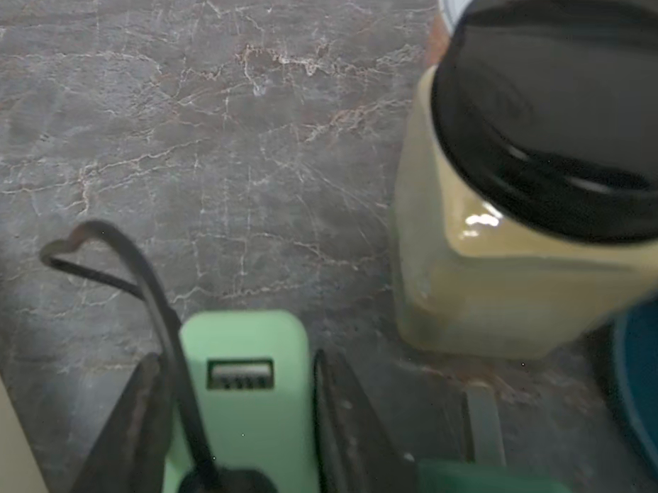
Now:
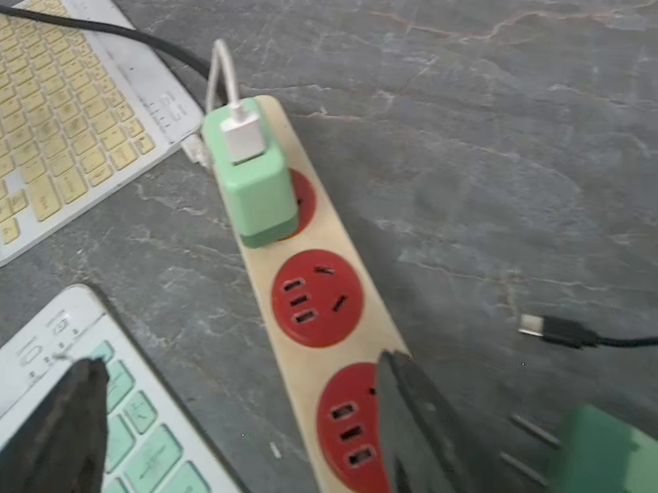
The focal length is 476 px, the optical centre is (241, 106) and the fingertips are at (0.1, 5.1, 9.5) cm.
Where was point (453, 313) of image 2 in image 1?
[29, 228]
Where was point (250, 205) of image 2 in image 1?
out of view
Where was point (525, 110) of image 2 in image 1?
[125, 6]
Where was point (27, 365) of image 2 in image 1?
out of view
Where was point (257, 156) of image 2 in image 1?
out of view
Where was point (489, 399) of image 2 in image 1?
[51, 300]
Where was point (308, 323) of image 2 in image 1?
out of view
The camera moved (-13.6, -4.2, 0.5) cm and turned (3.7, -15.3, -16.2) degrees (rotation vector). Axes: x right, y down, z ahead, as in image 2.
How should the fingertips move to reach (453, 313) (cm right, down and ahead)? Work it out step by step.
Match in image 1: (29, 228)
Lens distortion: small
Corrected for the turn = (29, 228) rotated by (-3.7, 15.3, 16.2) degrees = (138, 206)
Disparity in x = 138 - 453 = -315 px
Pixels from centre = 138 - 241 = -103 px
Depth = (focal length * move right - pixels from centre * move ahead) / disparity = (476 * (-13.6) - (-103) * 0.5) / (-315) = (-6473.6 - (-51.5)) / (-315) = -6422.1 / (-315) = 20.4 cm
Right of the camera: about 9.1 cm
Down from the camera: about 8.3 cm
From the fingertips = (right, down, depth) - fingertips = (9.1, 8.3, 20.4) - (0.1, 5.1, 9.5) = (9.0, 3.2, 10.9) cm
Between the fingers? no
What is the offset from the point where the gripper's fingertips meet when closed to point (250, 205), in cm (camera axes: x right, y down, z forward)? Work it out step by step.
Match in image 1: out of view, so can't triangulate
Depth: about 18.3 cm
Right of the camera: about 0.4 cm
Down from the camera: about 3.6 cm
From the fingertips = (right, down, depth) - fingertips = (0.4, 3.6, 18.3) - (0.1, 5.1, 9.5) = (0.3, -1.5, 8.8) cm
Between the fingers? no
